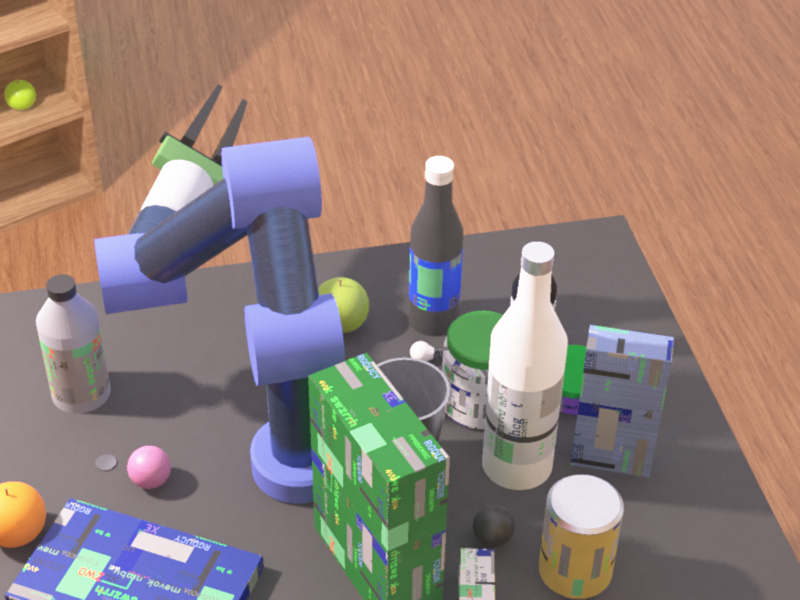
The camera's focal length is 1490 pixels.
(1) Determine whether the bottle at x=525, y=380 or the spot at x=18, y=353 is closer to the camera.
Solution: The bottle at x=525, y=380.
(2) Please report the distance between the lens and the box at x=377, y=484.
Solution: About 4.3 feet.
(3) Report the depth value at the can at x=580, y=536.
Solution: About 4.6 feet.
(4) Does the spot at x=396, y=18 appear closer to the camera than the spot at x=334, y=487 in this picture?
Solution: No.
